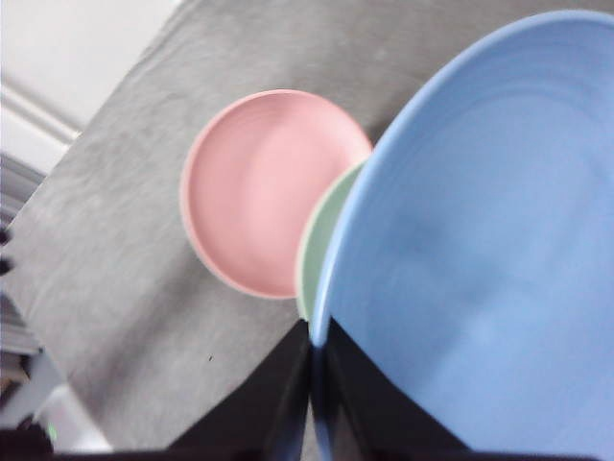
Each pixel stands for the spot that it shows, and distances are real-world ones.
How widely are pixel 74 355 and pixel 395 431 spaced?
0.608 metres

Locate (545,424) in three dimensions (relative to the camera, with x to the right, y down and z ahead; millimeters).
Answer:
(88, 75, 166)

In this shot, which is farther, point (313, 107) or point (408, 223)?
point (313, 107)

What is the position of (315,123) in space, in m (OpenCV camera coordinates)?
(0.000, -0.104, 0.425)

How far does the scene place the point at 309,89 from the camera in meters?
0.571

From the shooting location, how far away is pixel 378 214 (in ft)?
0.440

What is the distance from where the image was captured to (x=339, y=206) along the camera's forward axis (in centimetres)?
32.4

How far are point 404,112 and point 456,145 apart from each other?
0.039 m

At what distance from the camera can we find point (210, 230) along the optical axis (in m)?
0.409

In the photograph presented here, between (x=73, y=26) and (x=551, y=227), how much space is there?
1.208 meters

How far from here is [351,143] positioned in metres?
0.421

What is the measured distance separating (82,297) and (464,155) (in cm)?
59.7

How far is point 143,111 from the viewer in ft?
2.279

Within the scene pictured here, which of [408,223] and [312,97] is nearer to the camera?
[408,223]

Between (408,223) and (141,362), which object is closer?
(408,223)

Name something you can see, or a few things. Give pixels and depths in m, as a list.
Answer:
- blue plate [480,270]: 0.162 m

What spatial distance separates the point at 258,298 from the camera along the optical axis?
0.492 metres

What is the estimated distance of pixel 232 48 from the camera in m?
0.662
